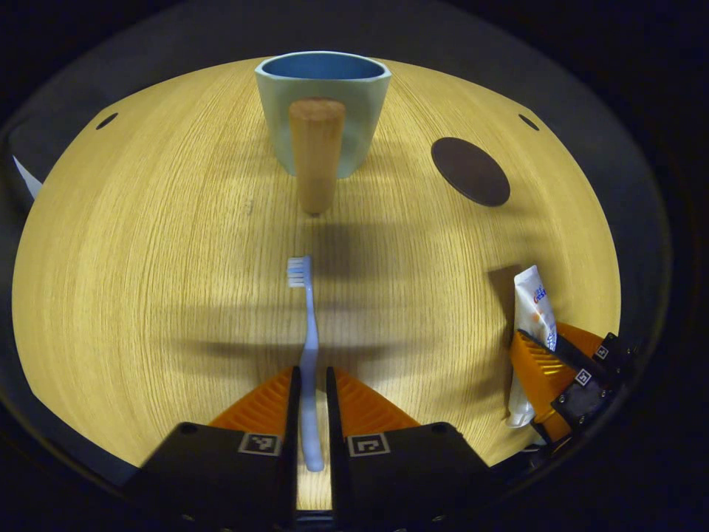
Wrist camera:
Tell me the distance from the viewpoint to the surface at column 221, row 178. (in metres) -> 0.215 metres
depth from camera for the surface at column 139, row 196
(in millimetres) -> 193 millimetres
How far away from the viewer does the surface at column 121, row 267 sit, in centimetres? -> 16.8 centimetres
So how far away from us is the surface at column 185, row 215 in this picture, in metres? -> 0.197 metres
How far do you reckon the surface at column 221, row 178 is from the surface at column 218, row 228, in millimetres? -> 73 millimetres
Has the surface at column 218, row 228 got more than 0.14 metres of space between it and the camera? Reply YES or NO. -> YES
